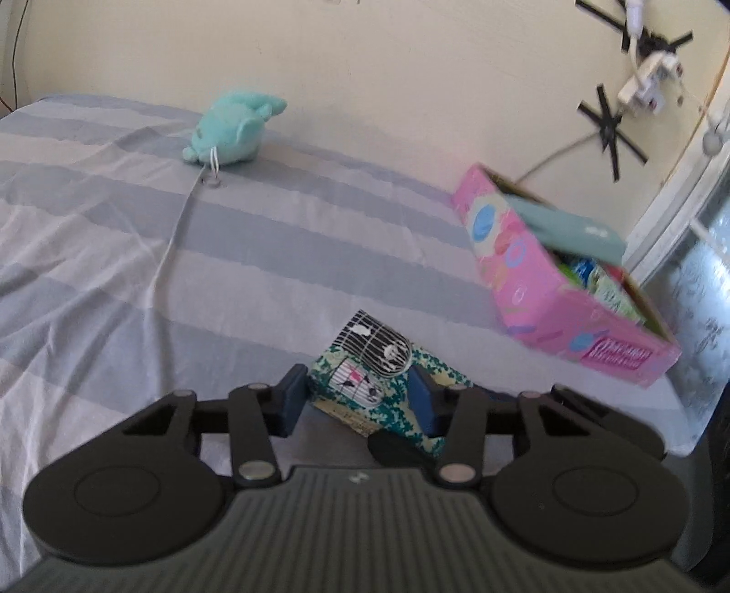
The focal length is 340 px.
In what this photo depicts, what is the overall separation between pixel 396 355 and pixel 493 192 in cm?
29.1

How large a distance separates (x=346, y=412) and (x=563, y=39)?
0.564 m

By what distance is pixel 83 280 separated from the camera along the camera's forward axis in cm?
15.0

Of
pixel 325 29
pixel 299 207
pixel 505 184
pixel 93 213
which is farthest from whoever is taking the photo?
pixel 505 184

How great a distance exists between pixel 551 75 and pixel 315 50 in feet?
1.141

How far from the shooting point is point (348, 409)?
0.147m

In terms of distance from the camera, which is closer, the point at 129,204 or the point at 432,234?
the point at 129,204

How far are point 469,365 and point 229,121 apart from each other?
0.925ft

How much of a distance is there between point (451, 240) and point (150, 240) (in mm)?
302

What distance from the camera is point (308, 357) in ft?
0.607

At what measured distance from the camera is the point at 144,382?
0.134m

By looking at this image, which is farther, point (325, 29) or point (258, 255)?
point (325, 29)

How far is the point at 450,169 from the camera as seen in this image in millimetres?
490

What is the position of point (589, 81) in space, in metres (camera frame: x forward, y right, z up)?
(0.367, 0.373, 0.347)

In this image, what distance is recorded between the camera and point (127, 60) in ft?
1.022

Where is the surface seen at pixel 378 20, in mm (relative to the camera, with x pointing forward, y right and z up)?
(329, 28, 354)

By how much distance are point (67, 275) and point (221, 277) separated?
102 millimetres

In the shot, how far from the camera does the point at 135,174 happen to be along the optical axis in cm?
23.7

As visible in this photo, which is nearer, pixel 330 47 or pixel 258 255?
pixel 258 255

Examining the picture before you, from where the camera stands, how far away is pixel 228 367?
6.30 inches

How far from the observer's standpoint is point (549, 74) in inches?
14.56

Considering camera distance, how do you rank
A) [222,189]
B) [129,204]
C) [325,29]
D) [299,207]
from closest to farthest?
1. [129,204]
2. [222,189]
3. [299,207]
4. [325,29]

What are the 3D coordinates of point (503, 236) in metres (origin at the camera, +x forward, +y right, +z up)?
(0.324, 0.150, 0.062)
